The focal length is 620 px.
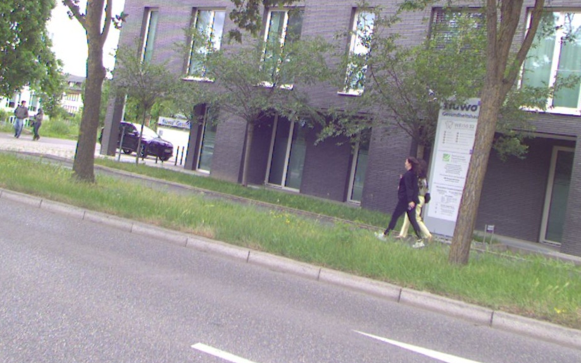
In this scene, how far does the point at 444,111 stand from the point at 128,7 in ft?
54.6

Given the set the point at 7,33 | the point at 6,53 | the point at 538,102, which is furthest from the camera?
the point at 6,53

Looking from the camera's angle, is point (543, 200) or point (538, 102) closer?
point (538, 102)

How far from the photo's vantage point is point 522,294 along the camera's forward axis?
736 cm

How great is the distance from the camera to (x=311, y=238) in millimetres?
9649

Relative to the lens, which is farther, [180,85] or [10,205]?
[180,85]

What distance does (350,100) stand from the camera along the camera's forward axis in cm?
1689

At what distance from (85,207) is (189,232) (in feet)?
6.66

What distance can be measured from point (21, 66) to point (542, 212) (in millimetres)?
28291

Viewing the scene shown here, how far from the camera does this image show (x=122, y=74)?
69.6ft

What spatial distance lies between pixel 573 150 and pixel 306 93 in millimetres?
7910

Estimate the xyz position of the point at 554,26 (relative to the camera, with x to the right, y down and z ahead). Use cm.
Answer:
(405, -230, 965)

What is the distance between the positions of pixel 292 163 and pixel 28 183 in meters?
14.7

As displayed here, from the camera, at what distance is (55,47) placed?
3828 cm

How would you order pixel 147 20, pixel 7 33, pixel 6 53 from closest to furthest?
pixel 147 20
pixel 7 33
pixel 6 53

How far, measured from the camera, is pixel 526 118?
555 inches

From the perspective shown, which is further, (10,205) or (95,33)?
(95,33)

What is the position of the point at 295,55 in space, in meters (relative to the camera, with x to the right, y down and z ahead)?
(0.14, -3.62, 18.50)

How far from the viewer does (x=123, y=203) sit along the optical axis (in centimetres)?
1017

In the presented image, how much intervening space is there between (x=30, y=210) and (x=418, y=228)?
7.00 m

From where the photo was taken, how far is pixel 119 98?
69.5ft

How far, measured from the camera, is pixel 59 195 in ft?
33.2

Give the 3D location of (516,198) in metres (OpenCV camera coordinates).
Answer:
(6.47, 0.44, 18.34)
